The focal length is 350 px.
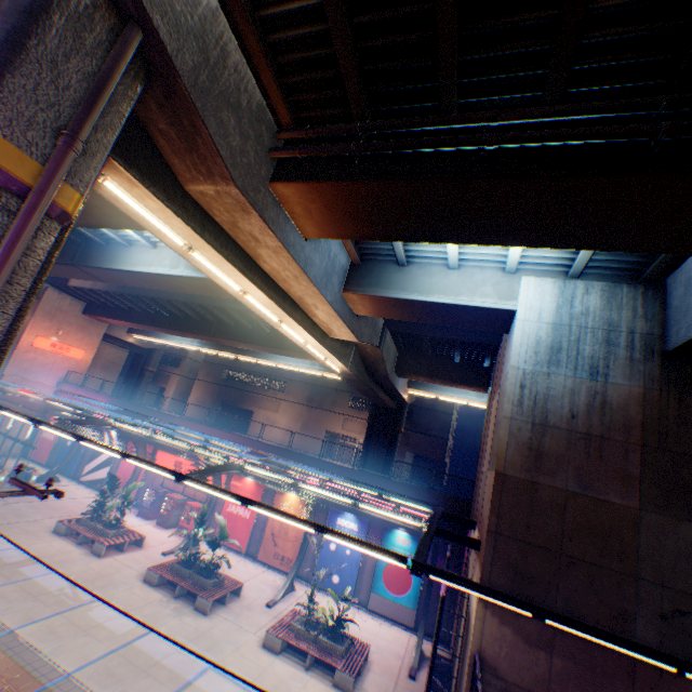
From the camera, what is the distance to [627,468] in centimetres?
862

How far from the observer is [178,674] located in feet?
38.2

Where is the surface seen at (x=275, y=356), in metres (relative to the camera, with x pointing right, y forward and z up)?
(-6.62, 32.34, -0.96)

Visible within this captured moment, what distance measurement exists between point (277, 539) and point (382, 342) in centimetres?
1443

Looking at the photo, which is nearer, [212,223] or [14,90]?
[14,90]

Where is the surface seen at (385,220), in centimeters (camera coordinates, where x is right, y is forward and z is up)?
(93, 813, 296)

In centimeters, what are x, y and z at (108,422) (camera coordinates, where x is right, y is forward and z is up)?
(-1067, 1555, -343)

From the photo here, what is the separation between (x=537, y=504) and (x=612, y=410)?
3.16m

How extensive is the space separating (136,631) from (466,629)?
1211cm

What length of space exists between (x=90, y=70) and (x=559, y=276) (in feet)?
38.7

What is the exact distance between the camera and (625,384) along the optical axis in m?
9.20

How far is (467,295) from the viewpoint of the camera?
1133cm

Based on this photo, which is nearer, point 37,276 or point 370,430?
point 37,276

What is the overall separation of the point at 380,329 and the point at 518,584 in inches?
476

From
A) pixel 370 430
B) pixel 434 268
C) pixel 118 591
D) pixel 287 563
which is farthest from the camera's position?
pixel 370 430

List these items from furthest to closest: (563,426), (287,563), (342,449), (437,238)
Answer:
1. (342,449)
2. (287,563)
3. (563,426)
4. (437,238)

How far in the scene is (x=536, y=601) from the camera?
27.3 ft

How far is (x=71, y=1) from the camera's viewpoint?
4473 mm

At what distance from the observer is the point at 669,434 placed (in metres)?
8.59

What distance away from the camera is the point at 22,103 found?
4.18m

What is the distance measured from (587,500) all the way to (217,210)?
1142cm

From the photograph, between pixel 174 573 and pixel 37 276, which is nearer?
pixel 37 276

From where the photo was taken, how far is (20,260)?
421cm
